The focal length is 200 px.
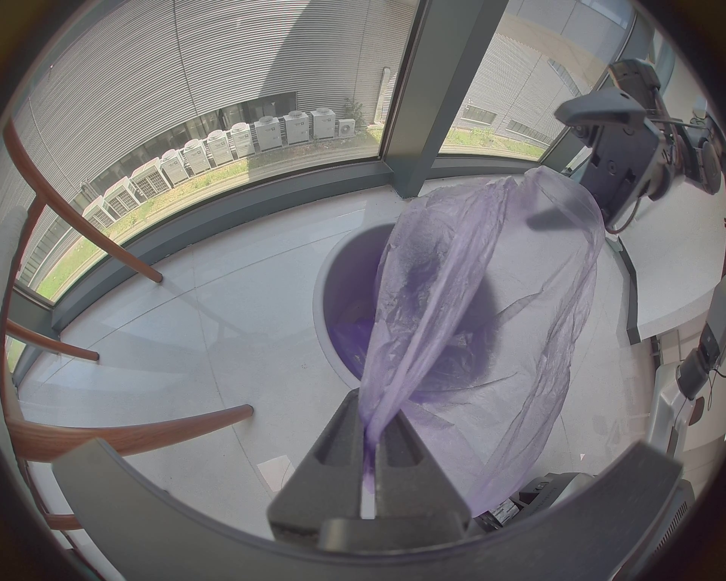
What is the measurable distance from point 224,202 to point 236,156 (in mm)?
123

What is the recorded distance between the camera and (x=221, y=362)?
1.112ft

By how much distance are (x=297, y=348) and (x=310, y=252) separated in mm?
228

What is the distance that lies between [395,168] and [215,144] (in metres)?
0.491

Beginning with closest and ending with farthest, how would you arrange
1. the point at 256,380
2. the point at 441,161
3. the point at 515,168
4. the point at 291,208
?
the point at 256,380, the point at 291,208, the point at 441,161, the point at 515,168

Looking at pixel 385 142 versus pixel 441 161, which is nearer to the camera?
pixel 385 142

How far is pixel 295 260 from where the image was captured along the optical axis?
1.478ft

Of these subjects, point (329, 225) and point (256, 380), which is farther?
point (329, 225)

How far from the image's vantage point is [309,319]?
40.6cm

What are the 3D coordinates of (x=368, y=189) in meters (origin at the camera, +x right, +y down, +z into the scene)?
(0.014, -0.317, 0.576)

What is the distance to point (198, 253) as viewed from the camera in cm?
41.0

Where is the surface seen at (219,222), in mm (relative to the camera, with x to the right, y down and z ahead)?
(-366, -173, 415)

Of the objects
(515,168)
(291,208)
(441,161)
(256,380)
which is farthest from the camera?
(515,168)

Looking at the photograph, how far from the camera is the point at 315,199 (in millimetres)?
521

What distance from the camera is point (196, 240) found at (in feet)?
1.344

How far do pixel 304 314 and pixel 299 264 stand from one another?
0.397ft

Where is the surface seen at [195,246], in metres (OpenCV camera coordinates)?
(-0.445, -0.116, 0.414)

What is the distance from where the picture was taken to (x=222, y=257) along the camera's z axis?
420 mm

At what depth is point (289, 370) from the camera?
36.1cm

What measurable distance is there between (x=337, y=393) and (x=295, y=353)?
0.115 metres

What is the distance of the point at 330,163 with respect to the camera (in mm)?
522

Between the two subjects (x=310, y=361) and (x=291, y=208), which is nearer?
(x=310, y=361)

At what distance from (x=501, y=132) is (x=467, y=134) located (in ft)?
0.798
